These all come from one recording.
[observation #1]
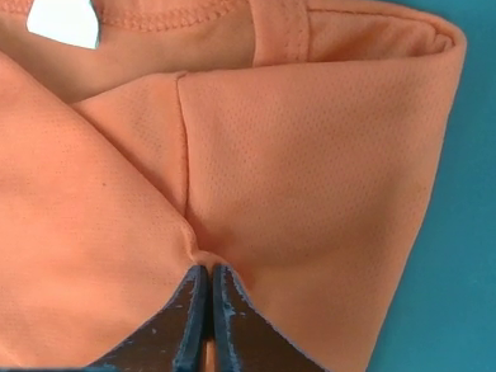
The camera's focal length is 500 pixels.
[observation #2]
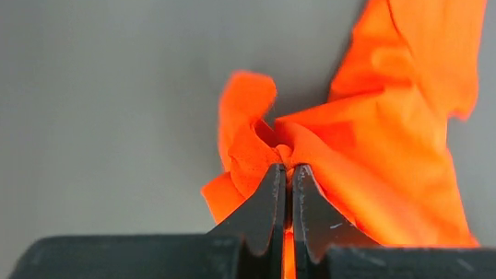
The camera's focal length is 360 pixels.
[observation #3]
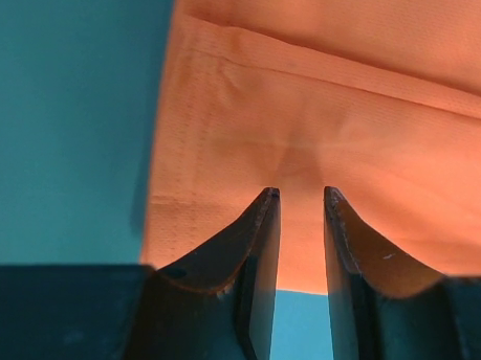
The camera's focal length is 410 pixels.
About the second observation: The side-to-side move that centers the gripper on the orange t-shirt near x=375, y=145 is 3.0 in to the right.
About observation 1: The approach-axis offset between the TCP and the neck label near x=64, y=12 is 2.6 in.
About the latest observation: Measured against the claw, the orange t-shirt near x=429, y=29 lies right.
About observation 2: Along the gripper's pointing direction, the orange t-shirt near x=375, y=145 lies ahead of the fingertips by 4.5 in.
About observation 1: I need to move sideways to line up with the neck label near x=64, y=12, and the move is 1.8 in to the left.
